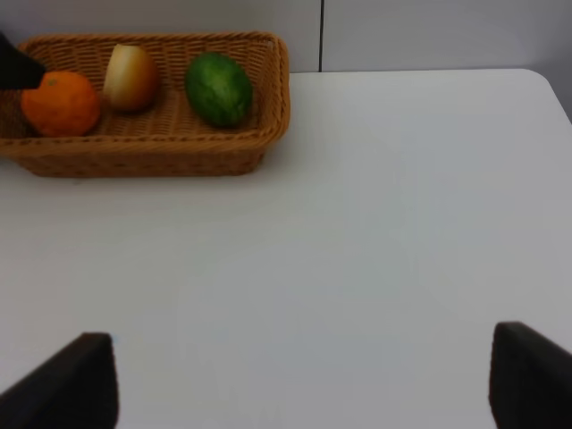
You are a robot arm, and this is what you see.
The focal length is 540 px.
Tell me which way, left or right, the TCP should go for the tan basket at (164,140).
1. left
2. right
1. left
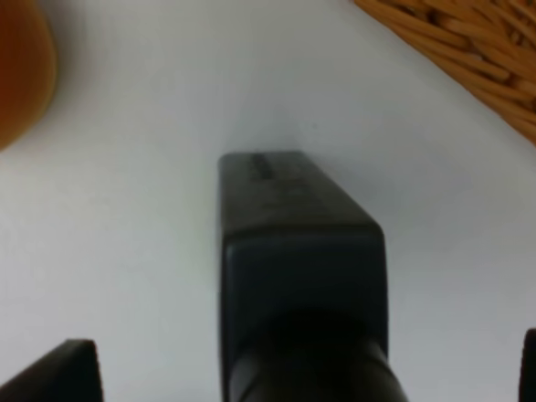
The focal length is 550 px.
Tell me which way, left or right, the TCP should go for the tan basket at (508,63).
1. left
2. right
2. right
